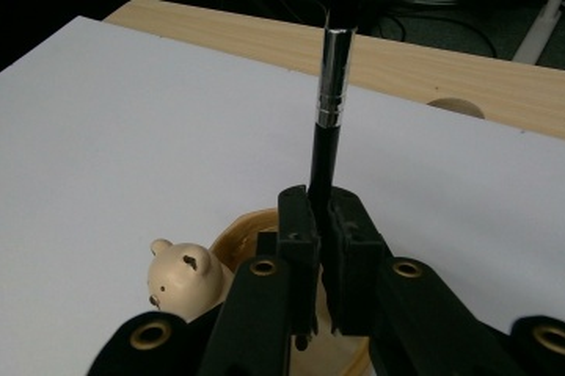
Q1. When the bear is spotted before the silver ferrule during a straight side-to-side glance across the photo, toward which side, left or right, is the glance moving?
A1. right

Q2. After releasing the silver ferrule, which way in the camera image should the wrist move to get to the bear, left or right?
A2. left

